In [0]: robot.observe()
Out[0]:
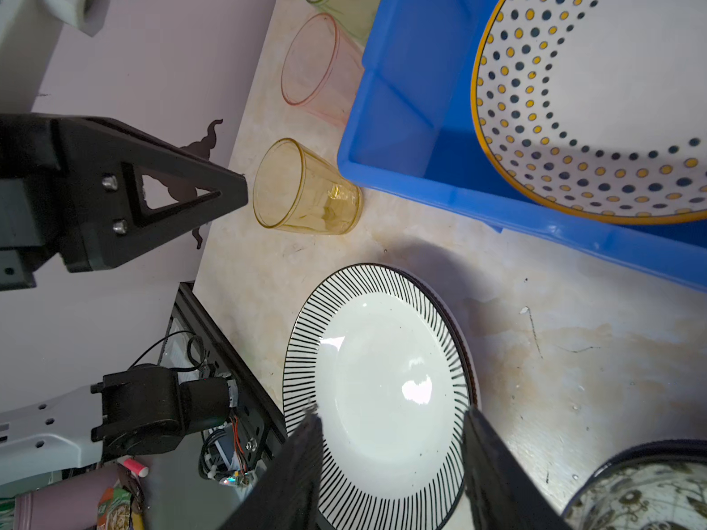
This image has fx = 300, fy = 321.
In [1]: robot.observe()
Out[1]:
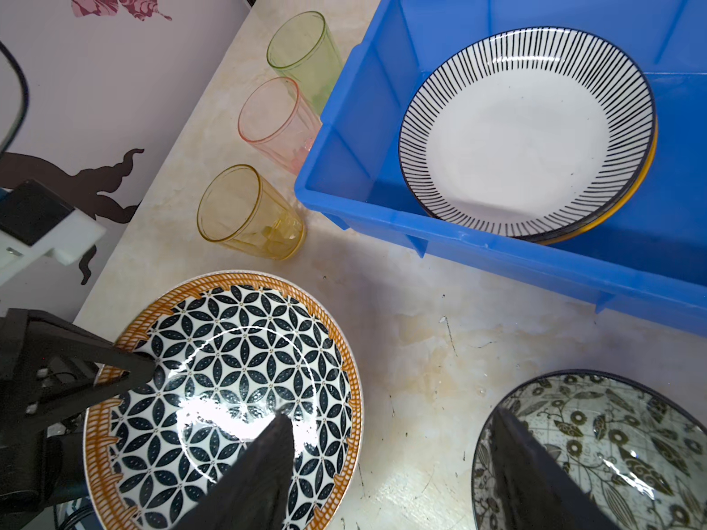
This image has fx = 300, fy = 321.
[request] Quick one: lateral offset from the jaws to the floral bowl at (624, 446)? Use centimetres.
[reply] Looks like 13.6 cm right.
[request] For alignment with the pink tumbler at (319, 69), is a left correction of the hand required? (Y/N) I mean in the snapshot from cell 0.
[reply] Y
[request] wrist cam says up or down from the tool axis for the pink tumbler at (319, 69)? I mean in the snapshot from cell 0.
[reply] Up from the camera's view.
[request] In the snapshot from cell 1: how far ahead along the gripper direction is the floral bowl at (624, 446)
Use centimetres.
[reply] 4.5 cm along the approach axis.
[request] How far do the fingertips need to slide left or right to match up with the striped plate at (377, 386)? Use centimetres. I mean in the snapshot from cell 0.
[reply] Looks like 1.0 cm left.
